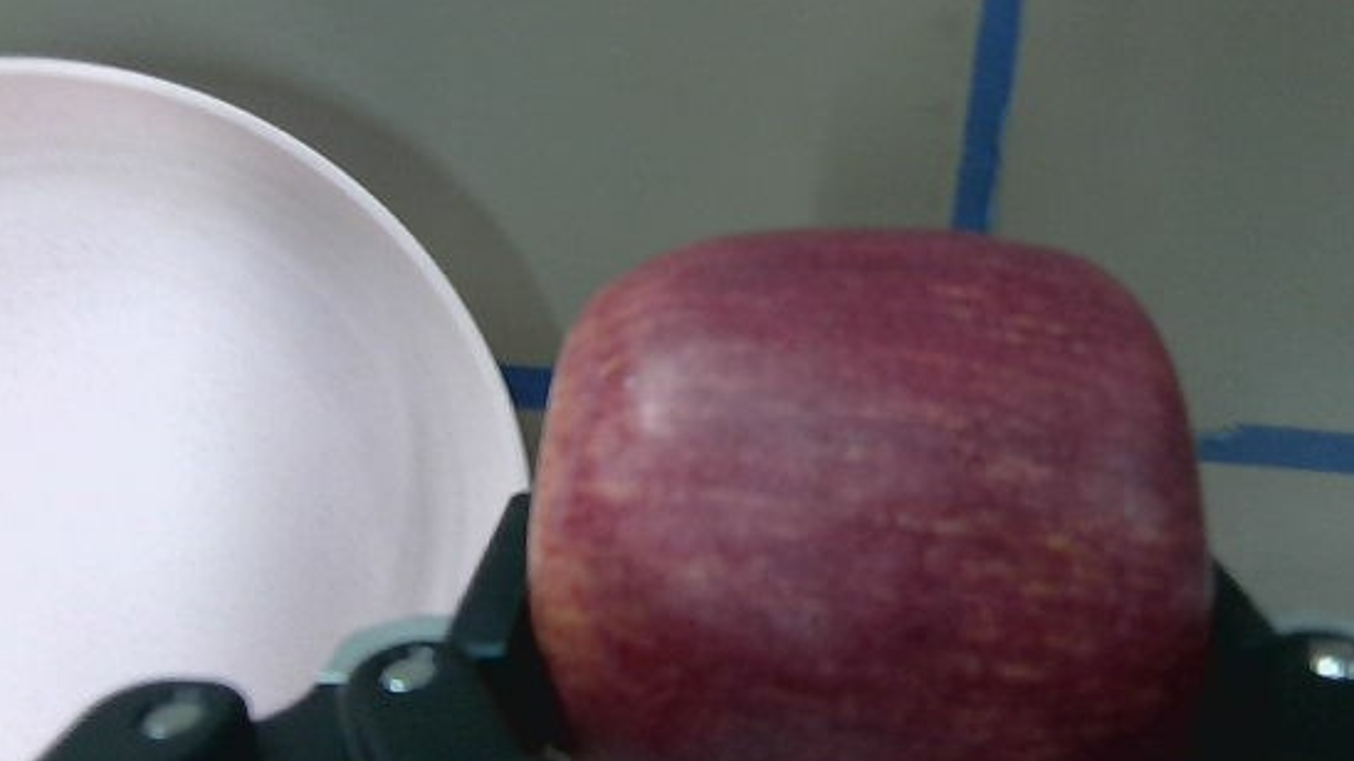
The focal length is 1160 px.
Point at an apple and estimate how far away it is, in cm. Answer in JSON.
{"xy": [868, 576], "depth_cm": 10.1}
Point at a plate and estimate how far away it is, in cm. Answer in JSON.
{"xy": [231, 448], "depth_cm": 24.7}
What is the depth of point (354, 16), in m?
0.248
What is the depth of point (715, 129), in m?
0.256
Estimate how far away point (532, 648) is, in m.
0.123
